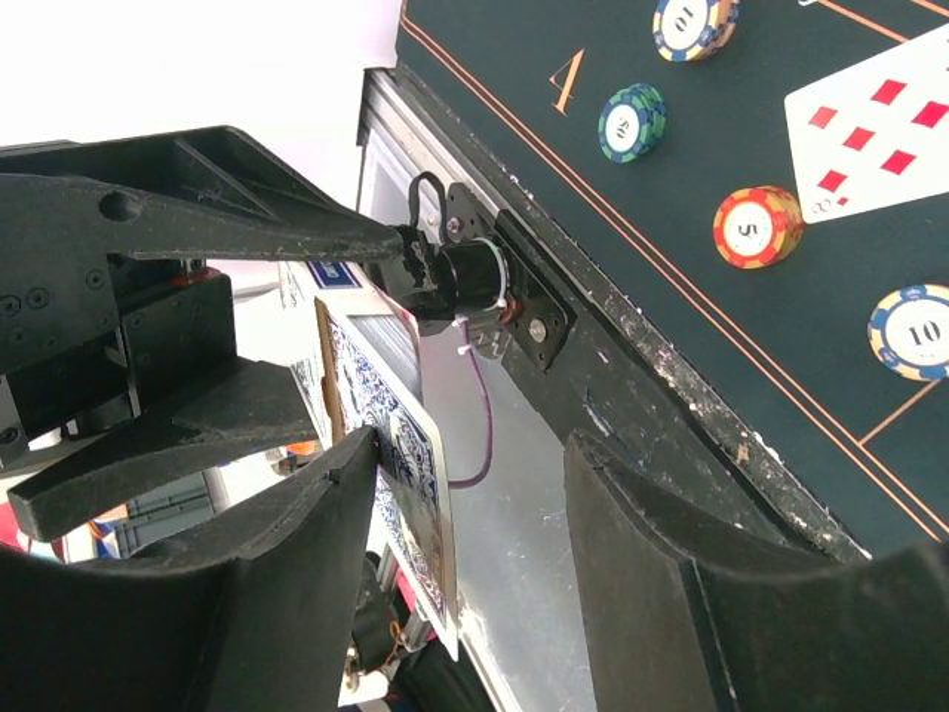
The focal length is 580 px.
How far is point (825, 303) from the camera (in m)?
0.290
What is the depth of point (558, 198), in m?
0.441
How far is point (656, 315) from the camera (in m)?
0.386
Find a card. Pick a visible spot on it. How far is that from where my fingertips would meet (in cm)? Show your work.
Where the fingertips would meet: pixel (469, 439), depth ≈ 14.9 cm
Card: pixel (868, 126), depth ≈ 25.6 cm
Ahead = object depth - fingertip depth = 25.6 - 14.9 = 10.7 cm
Right of the fingertips ≈ 17.7 cm
Down from the fingertips ≈ -12.5 cm
Total distance = sqrt(ahead^2 + right^2 + down^2) = sqrt(10.7^2 + 17.7^2 + (-12.5)^2) = 24.2 cm
